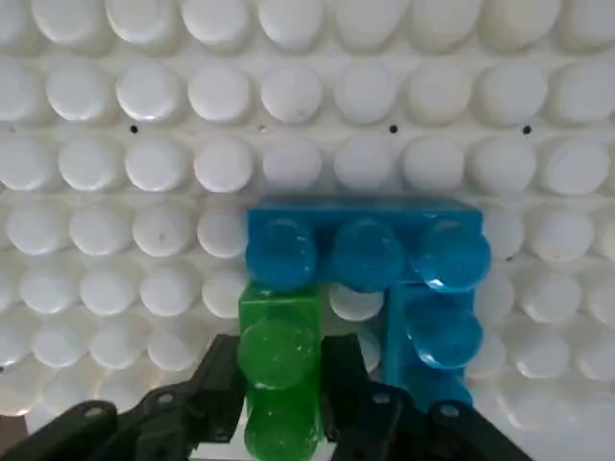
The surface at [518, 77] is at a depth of 155 millimeters.
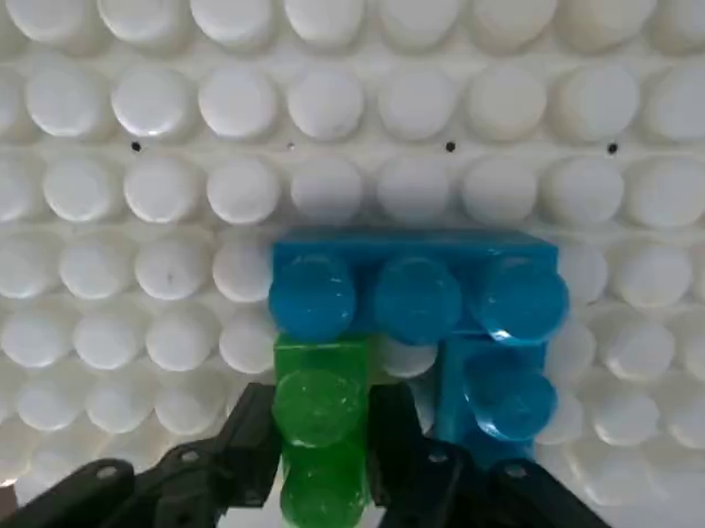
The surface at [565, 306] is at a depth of 127 millimeters.
